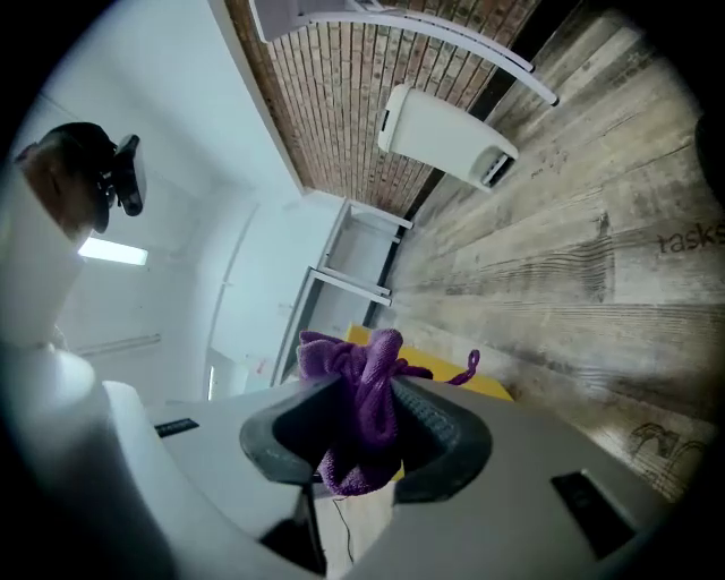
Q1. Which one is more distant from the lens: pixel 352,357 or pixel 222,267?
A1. pixel 222,267

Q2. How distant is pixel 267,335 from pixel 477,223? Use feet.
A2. around 8 feet

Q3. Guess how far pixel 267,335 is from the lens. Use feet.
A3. around 7 feet

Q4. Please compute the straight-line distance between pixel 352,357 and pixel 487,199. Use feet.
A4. around 2 feet

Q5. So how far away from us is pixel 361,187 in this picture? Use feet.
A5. around 5 feet

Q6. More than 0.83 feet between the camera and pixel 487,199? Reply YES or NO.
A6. YES

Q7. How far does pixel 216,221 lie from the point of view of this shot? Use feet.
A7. around 7 feet

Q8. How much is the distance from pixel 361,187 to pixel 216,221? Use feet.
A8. around 7 feet

